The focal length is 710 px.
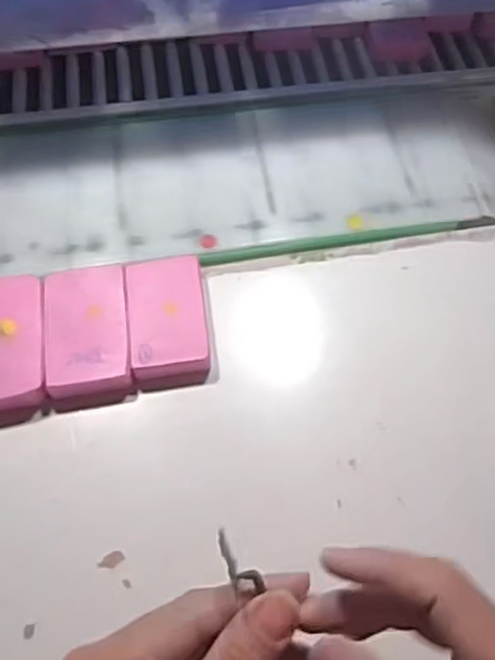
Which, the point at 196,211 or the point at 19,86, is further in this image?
the point at 19,86

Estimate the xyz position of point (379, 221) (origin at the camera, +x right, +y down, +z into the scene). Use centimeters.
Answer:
(8.6, -7.1, 45.6)

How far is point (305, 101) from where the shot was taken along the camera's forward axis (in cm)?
49.9

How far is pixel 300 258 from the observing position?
1.487 feet

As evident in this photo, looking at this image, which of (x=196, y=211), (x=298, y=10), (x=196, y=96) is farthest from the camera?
(x=196, y=96)

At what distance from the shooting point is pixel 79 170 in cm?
47.0

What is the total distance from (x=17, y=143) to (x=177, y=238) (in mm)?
136

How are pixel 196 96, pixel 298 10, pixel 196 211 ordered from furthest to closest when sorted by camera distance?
1. pixel 196 96
2. pixel 196 211
3. pixel 298 10

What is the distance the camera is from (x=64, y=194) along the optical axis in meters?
0.462

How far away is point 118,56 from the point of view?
520mm

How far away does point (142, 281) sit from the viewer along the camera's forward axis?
1.395ft

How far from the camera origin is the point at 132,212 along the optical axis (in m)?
0.456

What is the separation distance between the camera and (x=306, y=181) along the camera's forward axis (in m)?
0.466

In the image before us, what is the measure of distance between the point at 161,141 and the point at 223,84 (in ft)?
0.239

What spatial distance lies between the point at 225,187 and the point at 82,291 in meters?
0.114

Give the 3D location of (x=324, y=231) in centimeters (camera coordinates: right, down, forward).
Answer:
(4.9, -6.4, 45.3)

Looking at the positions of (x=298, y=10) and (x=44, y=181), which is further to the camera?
(x=44, y=181)

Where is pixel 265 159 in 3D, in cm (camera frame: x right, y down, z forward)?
(1.2, -11.6, 47.4)

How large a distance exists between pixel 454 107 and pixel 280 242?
0.183 meters

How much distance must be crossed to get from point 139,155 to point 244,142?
71mm

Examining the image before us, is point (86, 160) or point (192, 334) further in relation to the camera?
point (86, 160)

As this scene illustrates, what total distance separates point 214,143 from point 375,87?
13.2cm

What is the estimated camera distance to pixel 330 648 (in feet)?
0.931
